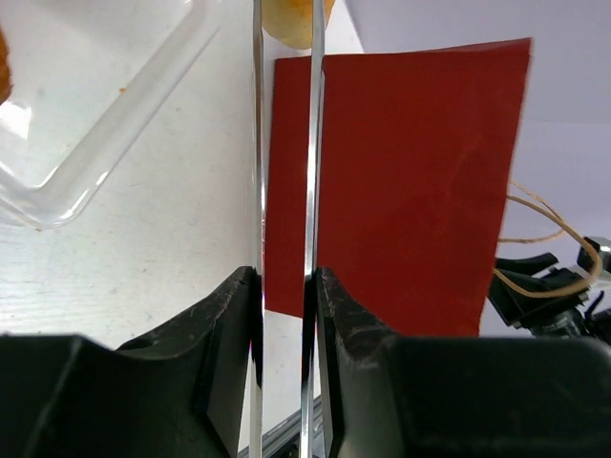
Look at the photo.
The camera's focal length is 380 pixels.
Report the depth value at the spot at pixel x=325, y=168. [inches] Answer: 16.8 inches
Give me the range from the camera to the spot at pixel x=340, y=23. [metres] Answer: 0.594 metres
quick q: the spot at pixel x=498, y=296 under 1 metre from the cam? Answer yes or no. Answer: Yes
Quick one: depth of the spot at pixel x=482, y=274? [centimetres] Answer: 37.3 centimetres
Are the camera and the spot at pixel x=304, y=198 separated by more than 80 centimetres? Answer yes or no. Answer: No
